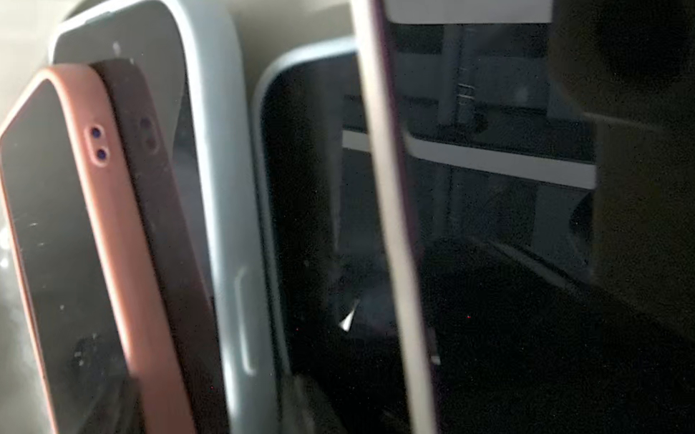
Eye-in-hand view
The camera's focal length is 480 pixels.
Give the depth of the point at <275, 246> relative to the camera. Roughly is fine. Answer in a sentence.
In camera coordinates, the point at <275, 246> has a depth of 102 millimeters.
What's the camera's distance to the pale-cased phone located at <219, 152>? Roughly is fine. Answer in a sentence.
Along the camera's viewing axis, the pale-cased phone located at <219, 152> is 85 millimeters out.
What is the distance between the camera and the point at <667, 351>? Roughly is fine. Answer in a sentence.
The range from the camera to the point at <667, 351> is 81 millimeters.
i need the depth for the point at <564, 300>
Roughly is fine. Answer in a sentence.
The range from the camera to the point at <564, 300> is 84 millimeters.
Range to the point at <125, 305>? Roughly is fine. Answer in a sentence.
The camera is separated from the point at <125, 305> by 90 millimeters.
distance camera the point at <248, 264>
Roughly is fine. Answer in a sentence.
From the lens, the point at <248, 264> is about 90 millimeters away.
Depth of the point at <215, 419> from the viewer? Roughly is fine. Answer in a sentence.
Relative to the camera, the point at <215, 419> sits at a depth of 93 millimeters.
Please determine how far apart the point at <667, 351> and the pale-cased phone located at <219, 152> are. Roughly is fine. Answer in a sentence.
The segment joining the point at <667, 351> and the pale-cased phone located at <219, 152> has a length of 69 millimeters.
